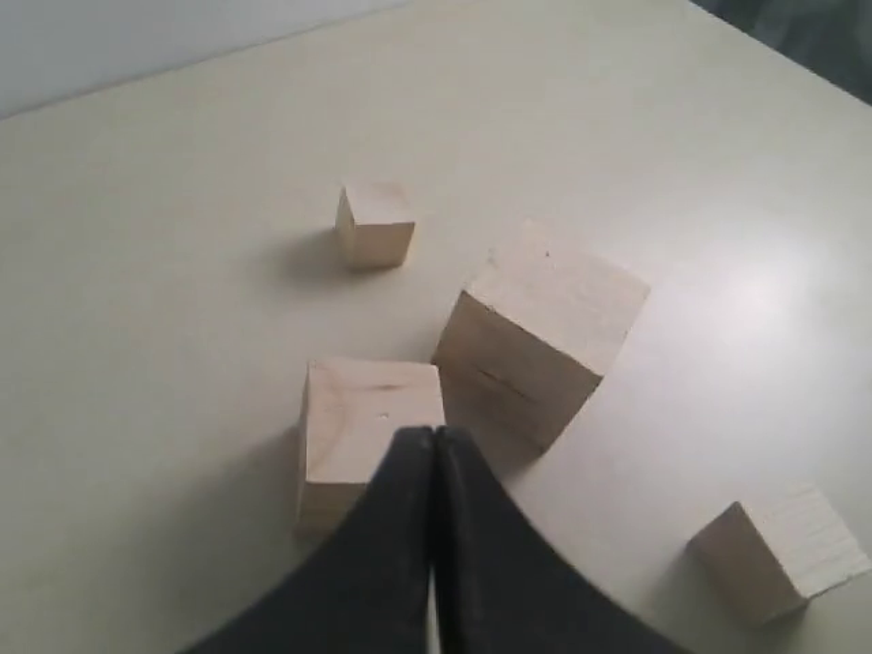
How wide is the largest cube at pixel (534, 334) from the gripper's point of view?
78 mm
